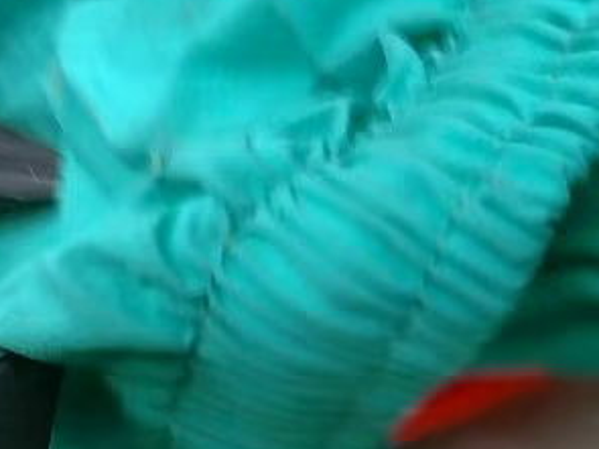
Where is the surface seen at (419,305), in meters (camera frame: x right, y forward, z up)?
(0.011, 0.071, -0.007)

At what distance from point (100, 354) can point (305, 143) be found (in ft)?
0.102

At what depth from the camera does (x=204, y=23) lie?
115mm

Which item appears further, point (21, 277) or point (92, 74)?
point (92, 74)

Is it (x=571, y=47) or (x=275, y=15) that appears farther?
(x=275, y=15)

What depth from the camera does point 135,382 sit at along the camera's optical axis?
0.084m

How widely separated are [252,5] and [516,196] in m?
0.050

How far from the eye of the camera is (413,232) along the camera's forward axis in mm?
70

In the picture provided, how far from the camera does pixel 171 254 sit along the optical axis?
8.3 cm

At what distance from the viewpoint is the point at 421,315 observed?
0.071m

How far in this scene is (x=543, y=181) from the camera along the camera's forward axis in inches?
2.64

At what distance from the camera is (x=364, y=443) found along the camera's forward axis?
8.1 cm

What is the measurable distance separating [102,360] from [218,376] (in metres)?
0.013

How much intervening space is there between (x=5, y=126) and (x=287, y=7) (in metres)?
0.143

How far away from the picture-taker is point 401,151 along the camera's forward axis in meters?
0.073

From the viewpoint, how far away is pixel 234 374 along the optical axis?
7.9 cm

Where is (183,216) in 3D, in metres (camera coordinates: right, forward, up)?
(-0.012, 0.085, 0.001)

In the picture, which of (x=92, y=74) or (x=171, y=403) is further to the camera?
(x=92, y=74)

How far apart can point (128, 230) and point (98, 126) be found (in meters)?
0.043

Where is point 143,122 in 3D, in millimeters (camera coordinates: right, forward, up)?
(-22, 113, 14)
